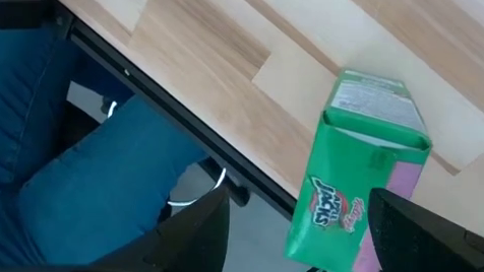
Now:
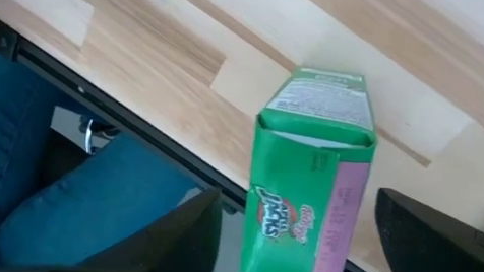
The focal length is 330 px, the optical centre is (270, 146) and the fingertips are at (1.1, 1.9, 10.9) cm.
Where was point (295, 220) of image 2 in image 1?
[346, 211]
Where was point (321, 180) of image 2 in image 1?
[376, 176]
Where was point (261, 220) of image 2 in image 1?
[314, 209]
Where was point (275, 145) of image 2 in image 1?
[336, 141]
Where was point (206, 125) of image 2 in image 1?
[244, 116]
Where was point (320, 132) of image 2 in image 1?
[379, 132]
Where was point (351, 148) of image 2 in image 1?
[407, 149]
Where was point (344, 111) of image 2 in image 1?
[397, 114]
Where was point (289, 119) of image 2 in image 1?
[351, 118]
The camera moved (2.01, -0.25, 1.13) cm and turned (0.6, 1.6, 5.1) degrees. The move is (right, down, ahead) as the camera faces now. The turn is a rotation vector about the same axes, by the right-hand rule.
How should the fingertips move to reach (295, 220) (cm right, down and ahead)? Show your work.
Same point in image 1: (346, 211)
Lens distortion: small
Without the rotation = (346, 211) rotated by (-0.6, -1.6, -5.1) degrees = (342, 208)
Shift in x = 342 - 295 = 47 px
Pixels from centre = 342 - 270 = 72 px
Depth = (focal length * move right - pixels from centre * move ahead) / shift = (330 * 2.01 - 72 * 1.13) / 47 = (663.3 - 81.36) / 47 = 581.94 / 47 = 12.4 cm
Right of the camera = (x - centre x) * depth / focal length = (295 - 270) * 12.4 / 330 = 0.9 cm
Down from the camera = (y - centre y) * depth / focal length = (220 - 146) * 12.4 / 330 = 2.8 cm
From the fingertips = (right, down, depth) - fingertips = (0.9, 2.8, 12.4) - (1.1, 1.9, 10.9) = (-0.2, 0.9, 1.5) cm
If I closed now, would that point be between the fingertips? maybe
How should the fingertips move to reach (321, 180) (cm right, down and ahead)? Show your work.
Same point in image 1: (376, 176)
Lens distortion: small
Without the rotation = (376, 176) rotated by (-0.6, -1.6, -5.1) degrees = (368, 170)
Shift in x = 368 - 321 = 47 px
Pixels from centre = 368 - 270 = 98 px
Depth = (focal length * move right - pixels from centre * move ahead) / shift = (330 * 2.01 - 98 * 1.13) / 47 = (663.3 - 110.74) / 47 = 552.56 / 47 = 11.8 cm
Right of the camera = (x - centre x) * depth / focal length = (321 - 270) * 11.8 / 330 = 1.8 cm
Down from the camera = (y - centre y) * depth / focal length = (180 - 146) * 11.8 / 330 = 1.2 cm
From the fingertips = (right, down, depth) - fingertips = (1.8, 1.2, 11.8) - (1.1, 1.9, 10.9) = (0.7, -0.7, 0.9) cm
If I closed now, would that point be between the fingertips? maybe
